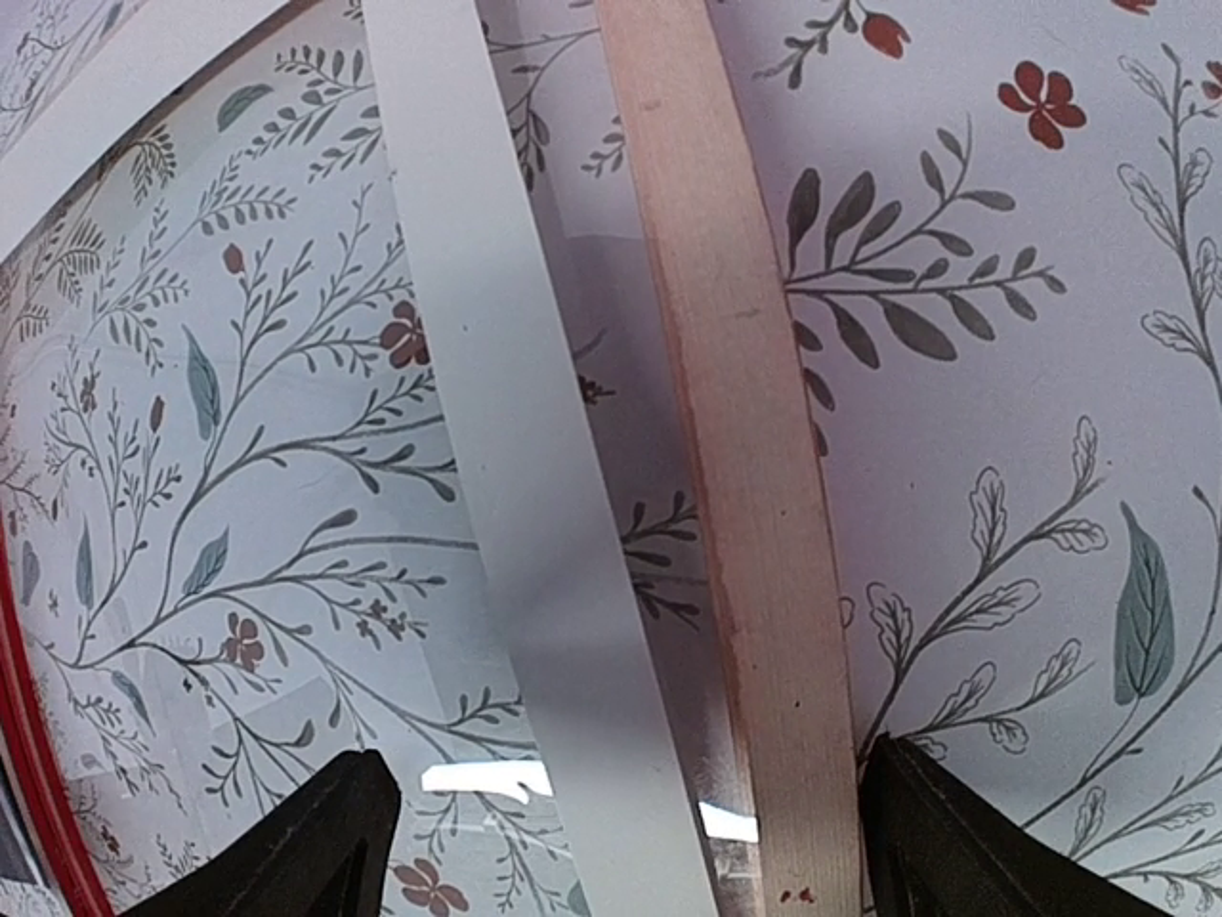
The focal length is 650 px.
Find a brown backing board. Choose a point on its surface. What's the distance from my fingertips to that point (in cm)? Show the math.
Where the fingertips would meet: pixel (623, 789), depth ≈ 9.3 cm
Brown backing board: pixel (732, 344), depth ≈ 9.9 cm
Forward = object depth - fingertip depth = 9.9 - 9.3 = 0.6 cm
Right of the fingertips ≈ 1.7 cm
Down from the fingertips ≈ -6.9 cm
Distance = sqrt(forward^2 + right^2 + down^2) = sqrt(0.6^2 + 1.7^2 + (-6.9)^2) = 7.1 cm
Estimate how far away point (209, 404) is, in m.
0.14
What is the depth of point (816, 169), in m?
0.10
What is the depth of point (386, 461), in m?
0.12
